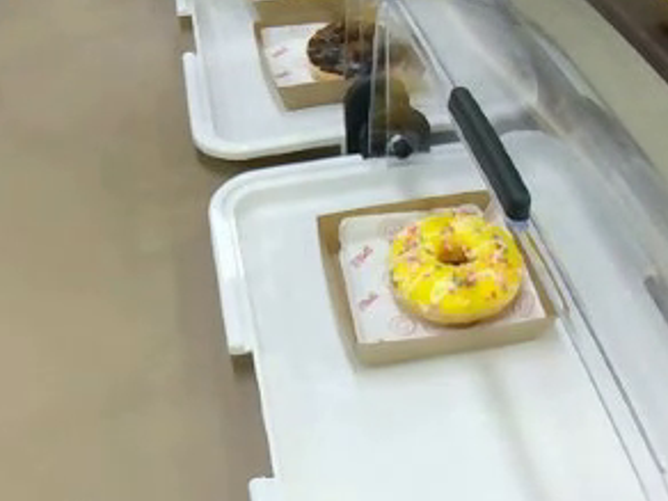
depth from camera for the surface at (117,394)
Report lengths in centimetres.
Maybe 53.5 centimetres.

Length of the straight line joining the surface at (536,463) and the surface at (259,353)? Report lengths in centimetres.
I get 19.0 centimetres.

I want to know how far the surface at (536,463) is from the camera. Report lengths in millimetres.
The depth is 479 millimetres.

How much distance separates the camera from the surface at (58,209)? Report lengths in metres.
Depth: 0.676 metres.

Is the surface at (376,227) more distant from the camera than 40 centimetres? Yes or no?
yes

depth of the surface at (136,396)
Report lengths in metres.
The camera is 0.532 metres from the surface at (136,396).

